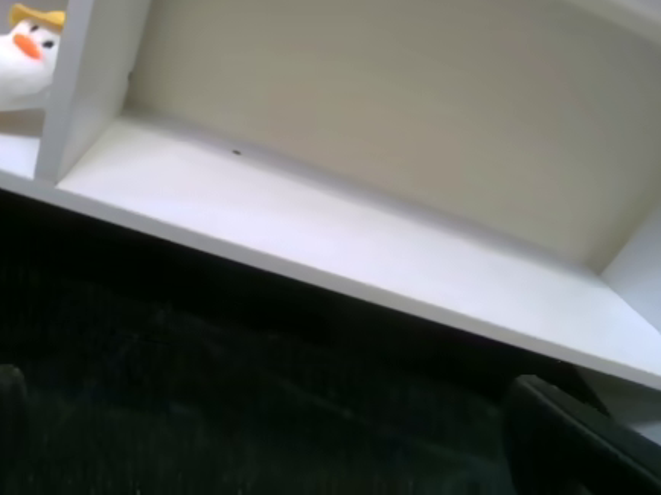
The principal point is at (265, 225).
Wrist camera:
Question: Where does the orange beak lie, in cm, relative to the point between the gripper's closed fingertips? Use camera axes x right, y down, z forward.
Answer: (-14.8, -14.2, 20.7)

